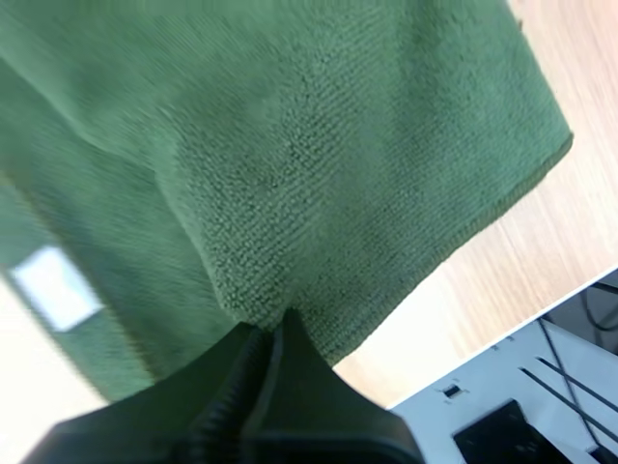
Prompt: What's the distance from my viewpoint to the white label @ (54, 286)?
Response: 0.172 m.

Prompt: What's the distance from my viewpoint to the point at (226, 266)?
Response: 0.140 m.

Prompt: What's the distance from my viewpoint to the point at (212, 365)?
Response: 0.082 m.

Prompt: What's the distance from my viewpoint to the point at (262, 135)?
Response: 0.150 m.

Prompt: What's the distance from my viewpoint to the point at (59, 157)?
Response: 0.165 m.

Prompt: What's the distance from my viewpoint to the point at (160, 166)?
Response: 0.155 m.

